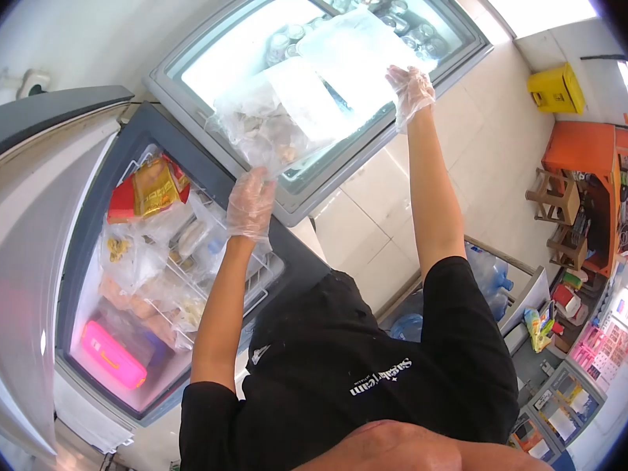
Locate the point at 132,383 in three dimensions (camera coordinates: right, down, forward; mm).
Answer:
(-1012, 833, 873)

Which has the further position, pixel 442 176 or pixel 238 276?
pixel 238 276

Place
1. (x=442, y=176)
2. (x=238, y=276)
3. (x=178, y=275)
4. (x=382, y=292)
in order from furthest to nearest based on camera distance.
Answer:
(x=382, y=292), (x=178, y=275), (x=238, y=276), (x=442, y=176)

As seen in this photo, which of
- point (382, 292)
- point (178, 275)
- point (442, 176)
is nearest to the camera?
point (442, 176)

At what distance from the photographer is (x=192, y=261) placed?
0.77 meters

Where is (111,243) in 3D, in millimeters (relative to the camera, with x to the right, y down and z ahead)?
(-607, 20, 538)

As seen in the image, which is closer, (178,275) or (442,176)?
(442,176)

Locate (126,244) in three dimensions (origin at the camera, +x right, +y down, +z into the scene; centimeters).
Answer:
(-54.2, 2.4, 54.5)

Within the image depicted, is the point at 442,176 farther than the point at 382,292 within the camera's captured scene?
No

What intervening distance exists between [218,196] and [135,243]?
0.903 feet

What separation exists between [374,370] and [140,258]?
643 millimetres

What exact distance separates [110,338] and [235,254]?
1.21 meters

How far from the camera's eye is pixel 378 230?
1.46m

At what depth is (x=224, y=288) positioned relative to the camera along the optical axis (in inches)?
14.64

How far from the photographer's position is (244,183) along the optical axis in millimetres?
398

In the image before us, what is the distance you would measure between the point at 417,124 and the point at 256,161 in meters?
0.30

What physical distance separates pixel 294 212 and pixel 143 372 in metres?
1.24

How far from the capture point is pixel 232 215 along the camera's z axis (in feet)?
1.36

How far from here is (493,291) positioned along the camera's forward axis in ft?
3.59

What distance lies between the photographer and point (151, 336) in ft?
3.42

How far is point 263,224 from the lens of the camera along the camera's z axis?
0.42m

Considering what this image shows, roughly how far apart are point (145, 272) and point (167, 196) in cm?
27.6

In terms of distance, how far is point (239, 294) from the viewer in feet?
1.28
